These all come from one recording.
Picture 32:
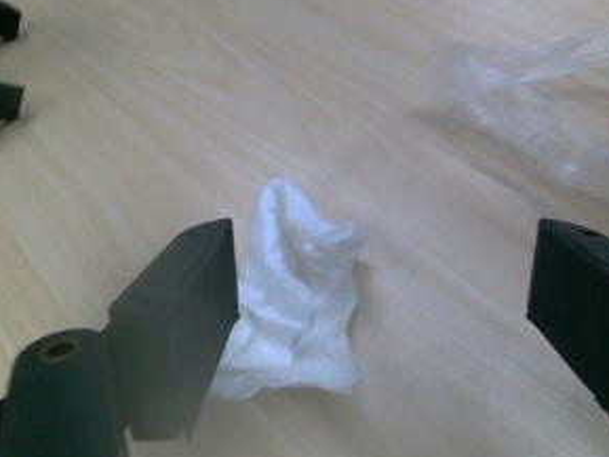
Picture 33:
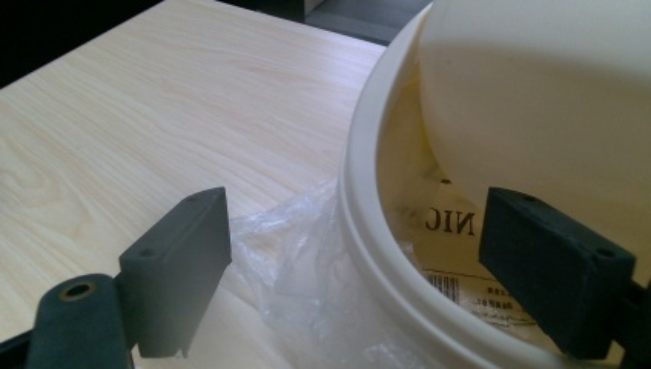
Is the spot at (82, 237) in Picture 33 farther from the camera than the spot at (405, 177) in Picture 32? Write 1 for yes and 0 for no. 1
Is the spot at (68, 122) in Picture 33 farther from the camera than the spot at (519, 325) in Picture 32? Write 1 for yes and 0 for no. 1
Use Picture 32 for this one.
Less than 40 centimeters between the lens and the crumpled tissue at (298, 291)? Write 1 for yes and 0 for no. 1
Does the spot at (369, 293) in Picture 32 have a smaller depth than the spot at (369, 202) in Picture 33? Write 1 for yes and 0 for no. 0
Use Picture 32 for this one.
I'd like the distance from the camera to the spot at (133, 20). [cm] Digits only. 32.8
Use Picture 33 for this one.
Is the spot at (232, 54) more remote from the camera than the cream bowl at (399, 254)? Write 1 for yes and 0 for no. 1
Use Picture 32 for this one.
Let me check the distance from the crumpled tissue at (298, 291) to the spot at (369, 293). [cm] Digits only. 3.6
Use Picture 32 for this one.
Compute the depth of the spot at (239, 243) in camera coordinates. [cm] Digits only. 20.9
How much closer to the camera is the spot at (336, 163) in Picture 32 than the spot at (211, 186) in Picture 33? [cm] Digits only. 7.0
